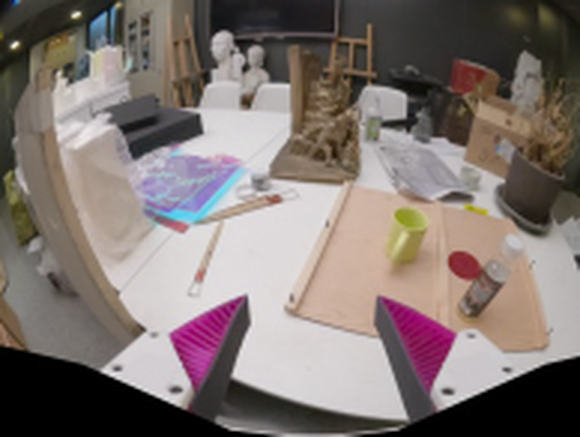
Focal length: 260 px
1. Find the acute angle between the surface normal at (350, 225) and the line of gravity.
About 0°
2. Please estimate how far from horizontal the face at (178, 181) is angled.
About 1°
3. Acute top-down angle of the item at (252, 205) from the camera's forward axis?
About 63°
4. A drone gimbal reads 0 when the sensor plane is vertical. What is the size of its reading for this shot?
About 39°
